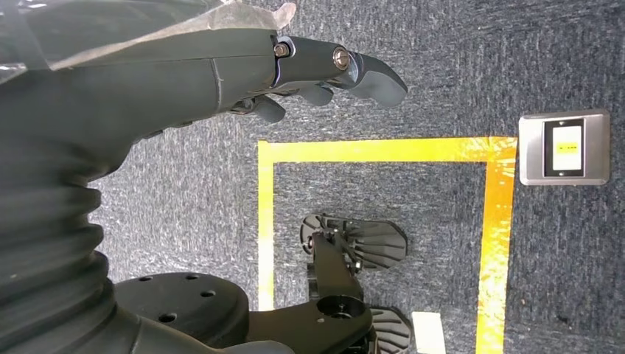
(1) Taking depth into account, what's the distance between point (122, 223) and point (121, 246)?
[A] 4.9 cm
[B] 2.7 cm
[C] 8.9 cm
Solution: C
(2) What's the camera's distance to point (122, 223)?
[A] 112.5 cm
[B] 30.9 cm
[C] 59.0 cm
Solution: A
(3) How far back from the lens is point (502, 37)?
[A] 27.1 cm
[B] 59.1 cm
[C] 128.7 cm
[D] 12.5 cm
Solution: B
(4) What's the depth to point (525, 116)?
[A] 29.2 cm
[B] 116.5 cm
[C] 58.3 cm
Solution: C
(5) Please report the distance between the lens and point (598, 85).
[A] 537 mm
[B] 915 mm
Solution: A
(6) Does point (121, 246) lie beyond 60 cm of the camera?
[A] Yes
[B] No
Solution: A
